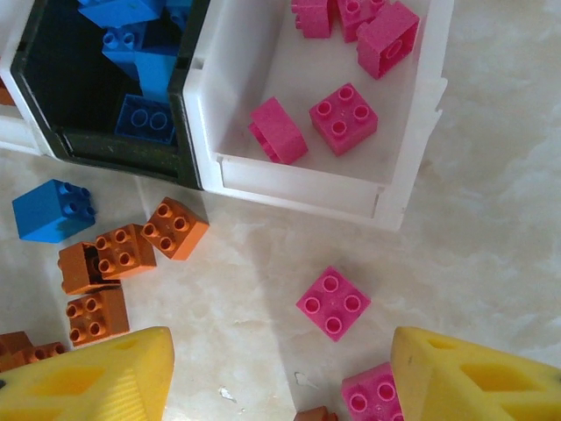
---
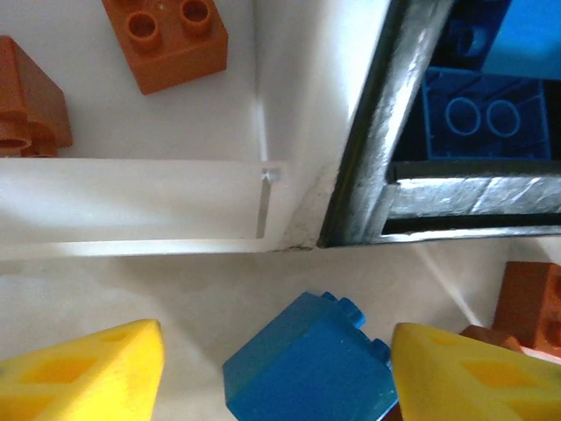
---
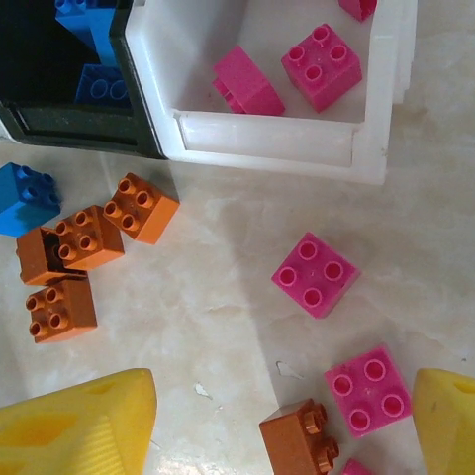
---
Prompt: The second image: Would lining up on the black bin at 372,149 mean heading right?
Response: yes

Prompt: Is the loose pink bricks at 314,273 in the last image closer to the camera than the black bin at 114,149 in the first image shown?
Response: yes

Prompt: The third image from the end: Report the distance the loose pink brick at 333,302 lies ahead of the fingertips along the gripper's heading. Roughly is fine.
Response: about 89 mm

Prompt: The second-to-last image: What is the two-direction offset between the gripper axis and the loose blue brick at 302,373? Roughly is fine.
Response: right by 7 mm, down by 4 mm

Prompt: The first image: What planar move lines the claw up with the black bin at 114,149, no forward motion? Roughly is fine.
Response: left by 110 mm, up by 12 mm

